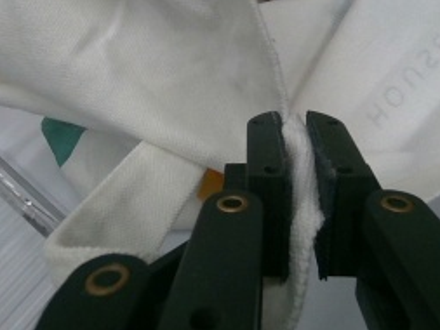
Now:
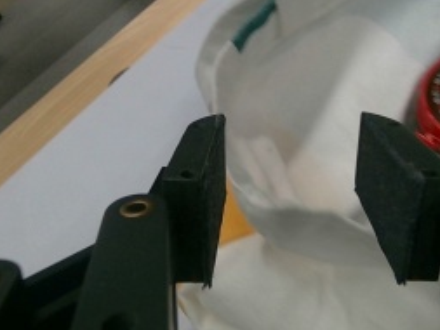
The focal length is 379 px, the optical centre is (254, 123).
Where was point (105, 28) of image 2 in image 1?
out of view
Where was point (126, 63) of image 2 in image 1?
out of view
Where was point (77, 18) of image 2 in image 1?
out of view
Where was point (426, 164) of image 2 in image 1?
on the gripper
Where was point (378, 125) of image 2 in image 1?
on the gripper
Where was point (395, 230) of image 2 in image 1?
on the gripper
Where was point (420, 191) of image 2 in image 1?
on the gripper
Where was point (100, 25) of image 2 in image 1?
out of view
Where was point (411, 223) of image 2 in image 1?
on the gripper
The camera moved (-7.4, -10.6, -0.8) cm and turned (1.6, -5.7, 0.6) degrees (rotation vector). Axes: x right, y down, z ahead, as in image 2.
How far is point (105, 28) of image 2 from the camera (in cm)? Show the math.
Match in image 1: out of view, so can't triangulate
Estimated depth ≈ 155.0 cm
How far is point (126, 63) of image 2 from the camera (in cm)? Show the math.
Match in image 1: out of view, so can't triangulate
Estimated depth ≈ 42.7 cm
